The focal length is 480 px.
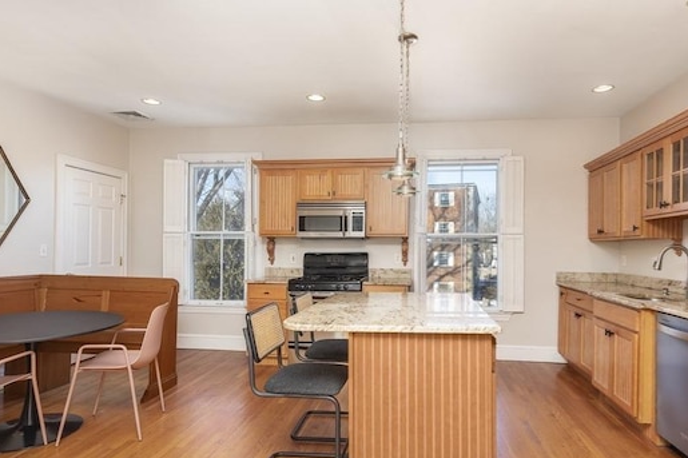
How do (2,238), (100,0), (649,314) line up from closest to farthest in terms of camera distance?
(100,0) < (649,314) < (2,238)

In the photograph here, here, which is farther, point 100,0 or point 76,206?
point 76,206

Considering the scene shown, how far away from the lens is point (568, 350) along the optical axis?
4.66m

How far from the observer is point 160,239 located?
5.51 m

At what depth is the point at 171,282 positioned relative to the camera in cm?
390

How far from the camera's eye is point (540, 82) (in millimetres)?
4002

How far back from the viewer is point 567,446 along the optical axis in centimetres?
295

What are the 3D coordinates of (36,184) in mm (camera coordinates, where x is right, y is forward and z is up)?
(-2761, 4148, 396)

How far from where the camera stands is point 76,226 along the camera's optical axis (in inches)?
182

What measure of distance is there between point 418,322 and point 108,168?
4.38 metres

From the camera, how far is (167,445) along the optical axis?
2816 millimetres

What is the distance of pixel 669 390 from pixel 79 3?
405 centimetres

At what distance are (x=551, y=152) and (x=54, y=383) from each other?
5.25 meters

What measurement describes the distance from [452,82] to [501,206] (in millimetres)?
1703

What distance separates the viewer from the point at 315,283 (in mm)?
4786

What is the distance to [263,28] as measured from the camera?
2.98 metres

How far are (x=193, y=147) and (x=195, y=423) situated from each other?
11.0 ft

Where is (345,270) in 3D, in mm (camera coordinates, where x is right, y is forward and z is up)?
(8, 5202, -454)

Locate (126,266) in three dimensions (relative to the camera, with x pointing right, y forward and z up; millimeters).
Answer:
(-2564, 5466, -440)

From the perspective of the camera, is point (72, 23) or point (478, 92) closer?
point (72, 23)

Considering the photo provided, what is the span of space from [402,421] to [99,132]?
453cm

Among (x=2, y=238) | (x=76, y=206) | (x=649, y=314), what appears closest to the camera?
(x=649, y=314)

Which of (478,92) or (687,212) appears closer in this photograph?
(687,212)
